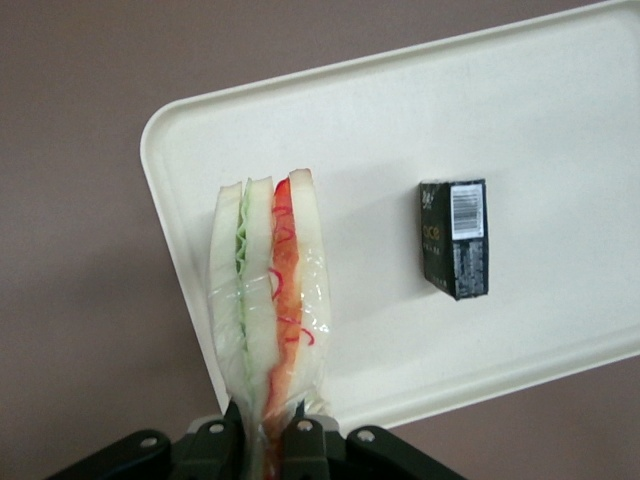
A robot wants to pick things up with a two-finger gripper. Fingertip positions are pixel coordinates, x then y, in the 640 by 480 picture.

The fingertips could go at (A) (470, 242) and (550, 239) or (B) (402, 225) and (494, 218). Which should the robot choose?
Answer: B

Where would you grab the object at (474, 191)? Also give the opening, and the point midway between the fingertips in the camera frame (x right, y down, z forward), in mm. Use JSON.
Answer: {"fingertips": [[443, 298], [456, 169]], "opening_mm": 90, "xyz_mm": [88, -7, 268]}

